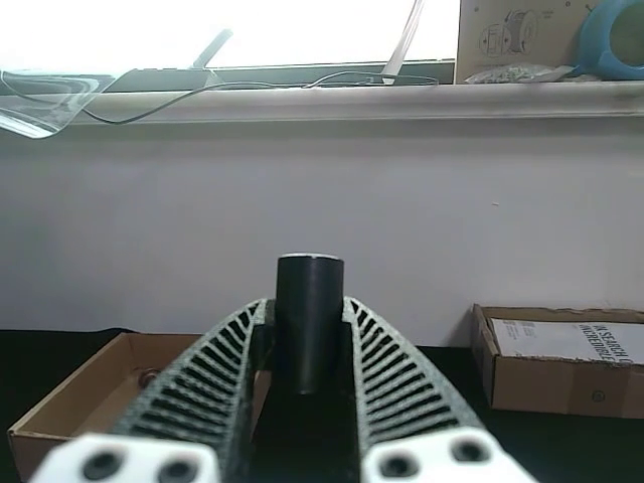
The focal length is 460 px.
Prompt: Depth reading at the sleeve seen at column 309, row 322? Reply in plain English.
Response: 0.124 metres.

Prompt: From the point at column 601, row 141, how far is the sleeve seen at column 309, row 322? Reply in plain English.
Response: About 0.418 metres.

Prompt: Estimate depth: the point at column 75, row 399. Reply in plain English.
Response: Roughly 0.387 metres.

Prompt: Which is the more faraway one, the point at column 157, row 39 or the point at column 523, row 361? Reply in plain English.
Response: I'd go with the point at column 157, row 39.

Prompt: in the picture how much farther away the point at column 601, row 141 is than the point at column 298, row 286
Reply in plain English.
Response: 0.301 metres, approximately.

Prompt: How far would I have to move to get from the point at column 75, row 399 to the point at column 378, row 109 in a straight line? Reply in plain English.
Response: Around 0.369 metres.

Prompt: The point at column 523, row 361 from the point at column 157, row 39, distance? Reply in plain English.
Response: approx 0.639 metres

